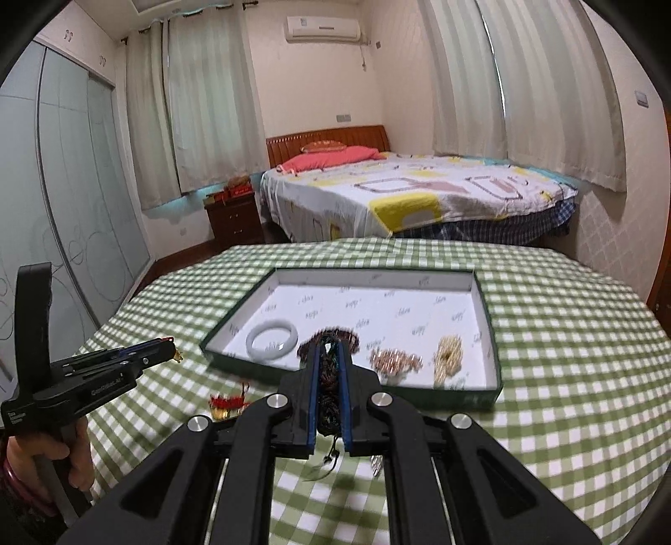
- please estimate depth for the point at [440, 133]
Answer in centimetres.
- The point at [440, 133] sits about 174.6 cm away.
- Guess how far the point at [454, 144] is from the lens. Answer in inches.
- The point at [454, 144] sits about 65.6 in away.
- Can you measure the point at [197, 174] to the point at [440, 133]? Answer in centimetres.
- Approximately 222.0 cm.
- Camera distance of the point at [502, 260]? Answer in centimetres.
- It's roughly 45.0 cm from the lens.
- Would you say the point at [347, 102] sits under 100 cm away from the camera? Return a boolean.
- False
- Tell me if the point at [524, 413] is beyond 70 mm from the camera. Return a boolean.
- True
